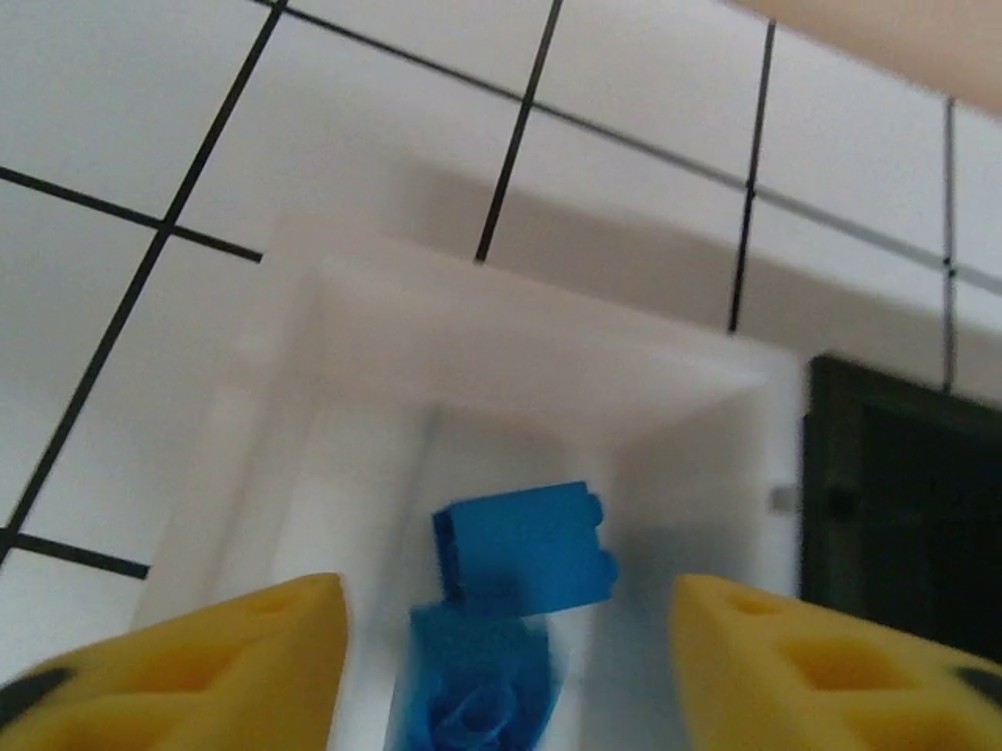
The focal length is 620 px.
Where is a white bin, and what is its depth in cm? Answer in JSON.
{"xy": [404, 379], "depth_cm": 17.5}
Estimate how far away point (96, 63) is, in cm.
20.8
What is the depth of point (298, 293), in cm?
11.9
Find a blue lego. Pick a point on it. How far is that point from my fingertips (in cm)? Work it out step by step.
Where the fingertips would meet: pixel (507, 604), depth ≈ 9.4 cm
Blue lego: pixel (520, 554), depth ≈ 15.9 cm
Forward = object depth - fingertip depth = 15.9 - 9.4 = 6.5 cm
Right of the fingertips ≈ 0.4 cm
Down from the fingertips ≈ 1.1 cm
Total distance = sqrt(forward^2 + right^2 + down^2) = sqrt(6.5^2 + 0.4^2 + 1.1^2) = 6.6 cm
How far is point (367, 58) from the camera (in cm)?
23.3
